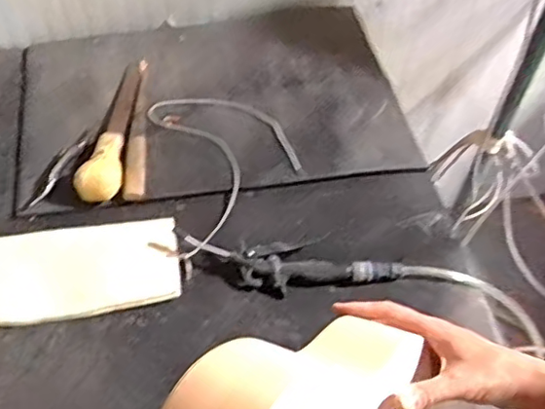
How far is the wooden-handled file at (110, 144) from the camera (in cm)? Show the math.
Edge pixels: (147, 63), (81, 199)
Physical size ≈ 25.7 cm
Apparent size = √((147 - 81)² + (199 - 63)²) = 151 px
Focal length ≈ 600 px
Distance = focal length · physical size / apparent size = 600 · 25.7 / 151 = 102.1 cm
